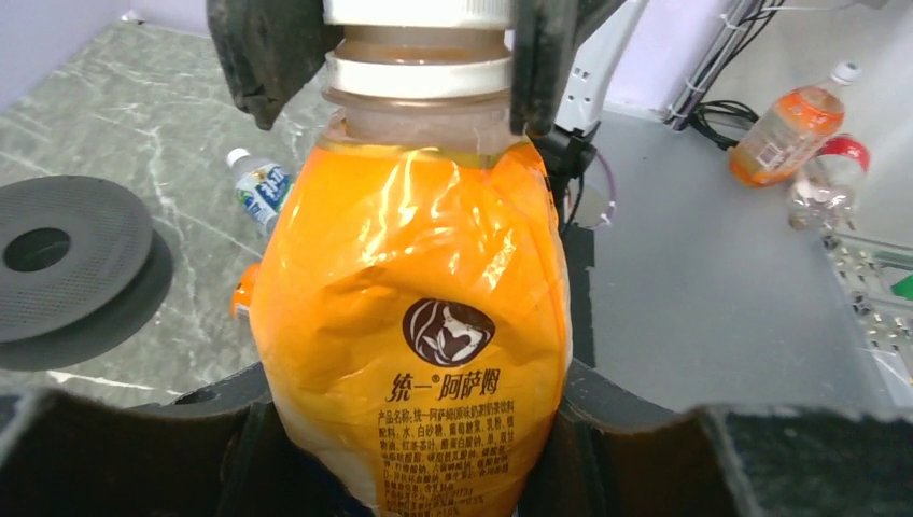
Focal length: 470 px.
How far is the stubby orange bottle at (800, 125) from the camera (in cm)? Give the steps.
Actual span: about 9.4 cm
Endpoints: (776, 101), (820, 146)
Span in pixels = sqrt((820 - 776)^2 + (146 - 101)^2) = 63 px
Distance from the camera = focal length * actual span / span in pixels = 470 * 9.4 / 63 = 70.1 cm
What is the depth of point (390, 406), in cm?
6.6
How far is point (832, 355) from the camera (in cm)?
59.9
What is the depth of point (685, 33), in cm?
76.1
